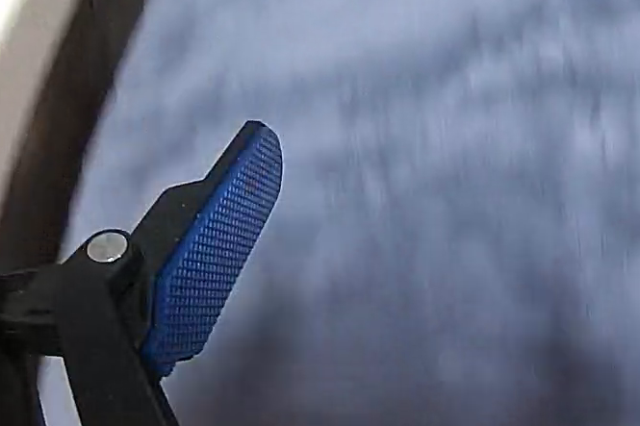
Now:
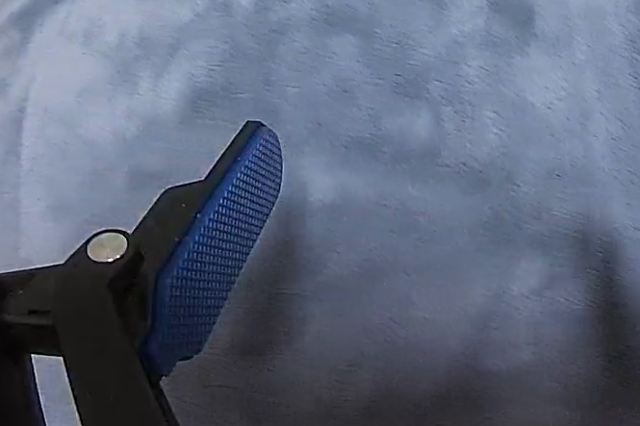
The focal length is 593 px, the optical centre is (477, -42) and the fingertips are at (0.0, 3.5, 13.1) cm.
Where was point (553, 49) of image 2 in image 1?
out of view
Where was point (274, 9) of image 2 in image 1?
[408, 207]
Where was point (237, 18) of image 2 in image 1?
[372, 217]
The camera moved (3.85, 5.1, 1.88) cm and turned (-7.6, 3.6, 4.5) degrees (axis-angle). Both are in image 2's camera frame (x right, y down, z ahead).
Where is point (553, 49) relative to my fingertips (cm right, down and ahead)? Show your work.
In image 1: out of view, so can't triangulate
Estimated depth ≈ 20.1 cm
Right of the camera = (x − centre x) × depth / focal length = (553 − 477) × 20.1 / 593 = 2.6 cm
Down from the camera = (y − centre y) × depth / focal length = (49 − (-42)) × 20.1 / 593 = 3.1 cm
From the fingertips = (right, down, depth) − fingertips = (2.6, 3.1, 20.1) − (0.0, 3.5, 13.1) = (2.6, -0.4, 7.0) cm
Between the fingers? no
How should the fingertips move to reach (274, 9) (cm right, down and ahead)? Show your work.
In image 1: (408, 207)
Lens distortion: too large to triangulate
Estimated depth ≈ 20.3 cm
Right of the camera ≈ -7.2 cm
Down from the camera ≈ 1.8 cm
From the fingertips = (right, down, depth) − fingertips = (-7.2, 1.8, 20.3) − (0.0, 3.5, 13.1) = (-7.2, -1.7, 7.2) cm
Between the fingers? no
